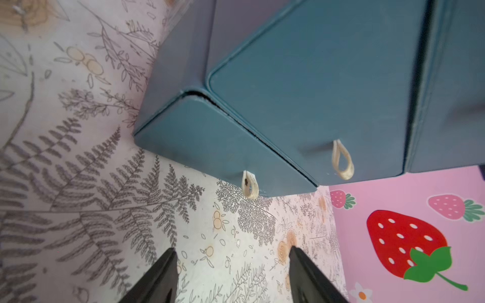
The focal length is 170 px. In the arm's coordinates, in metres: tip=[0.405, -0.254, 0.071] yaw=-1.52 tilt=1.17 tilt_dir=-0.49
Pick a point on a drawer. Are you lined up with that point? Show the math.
Drawer: pixel (192, 134)
Where the gripper would land if it went straight down: (179, 250)
Error right in the picture ~ -0.032 m (as if seen from straight overhead; perspective puts the point's pixel right of the landing spot)
Error up in the picture ~ 0.062 m
Picture right, in the arm's axes = (cos(yaw), sin(yaw)) = (cos(-1.52), sin(-1.52)) = (0.051, -0.999)
Picture up, in the arm's axes = (-sin(yaw), cos(yaw)) = (0.999, 0.051)
Move = error right * picture right + error up * picture up = -0.032 * (0.051, -0.999) + 0.062 * (0.999, 0.051) = (0.060, 0.035) m
Target = tip + move = (0.405, -0.254) + (0.060, 0.035) = (0.465, -0.219) m
Length of the move = sqrt(0.060**2 + 0.035**2) = 0.069 m
Lined up (within 0.02 m)? 0.069 >= 0.02, so no
